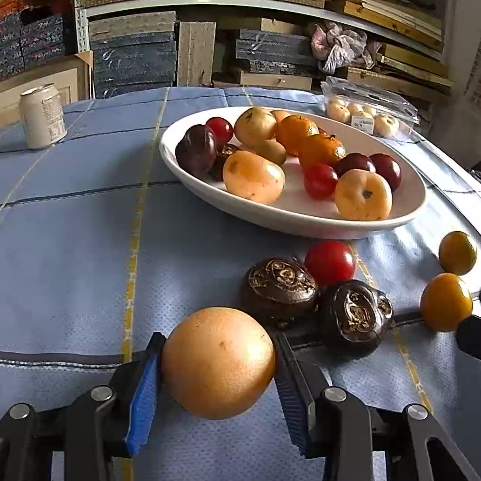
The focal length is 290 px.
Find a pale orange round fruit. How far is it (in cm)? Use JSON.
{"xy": [218, 362], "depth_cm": 9.6}
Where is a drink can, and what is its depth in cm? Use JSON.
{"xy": [43, 116], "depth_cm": 29.7}
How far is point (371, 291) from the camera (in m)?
0.14
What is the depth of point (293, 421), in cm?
8.0
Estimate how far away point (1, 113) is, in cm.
90.8
